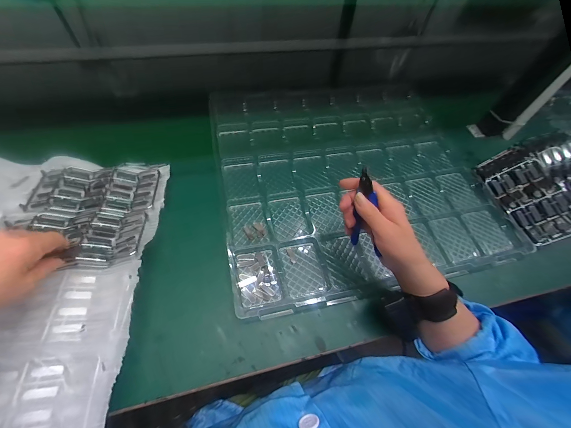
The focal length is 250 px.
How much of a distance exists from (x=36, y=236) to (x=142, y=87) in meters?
1.37

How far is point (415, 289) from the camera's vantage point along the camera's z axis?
1.056 feet

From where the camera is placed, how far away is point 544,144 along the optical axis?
442 mm

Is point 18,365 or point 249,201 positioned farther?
point 249,201

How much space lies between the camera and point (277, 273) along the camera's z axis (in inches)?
15.63

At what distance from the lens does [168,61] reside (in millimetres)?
1338

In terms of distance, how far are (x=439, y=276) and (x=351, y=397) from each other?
176 mm

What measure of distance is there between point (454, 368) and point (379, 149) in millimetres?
403

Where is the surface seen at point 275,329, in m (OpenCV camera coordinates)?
(-0.014, 0.165, 0.357)

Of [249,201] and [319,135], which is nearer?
[249,201]

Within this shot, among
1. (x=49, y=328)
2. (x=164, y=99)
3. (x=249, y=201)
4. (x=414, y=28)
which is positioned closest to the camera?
(x=49, y=328)

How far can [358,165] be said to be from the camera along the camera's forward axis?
0.52 m

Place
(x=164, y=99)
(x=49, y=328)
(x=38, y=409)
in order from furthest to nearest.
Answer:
(x=164, y=99) → (x=49, y=328) → (x=38, y=409)

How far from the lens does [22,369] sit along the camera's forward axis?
10.64 inches

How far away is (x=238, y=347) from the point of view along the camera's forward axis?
1.124ft

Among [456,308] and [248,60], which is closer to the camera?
[456,308]

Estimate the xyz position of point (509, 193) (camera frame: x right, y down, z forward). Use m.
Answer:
(0.397, -0.037, 0.444)

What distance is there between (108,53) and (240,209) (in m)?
1.10

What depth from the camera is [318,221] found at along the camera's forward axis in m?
0.45

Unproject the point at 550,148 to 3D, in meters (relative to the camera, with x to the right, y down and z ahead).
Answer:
(0.454, -0.112, 0.429)

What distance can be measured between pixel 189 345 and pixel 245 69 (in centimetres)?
160.5

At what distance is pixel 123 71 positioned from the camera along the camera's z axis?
4.026 ft

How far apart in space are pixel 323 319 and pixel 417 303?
12.9cm
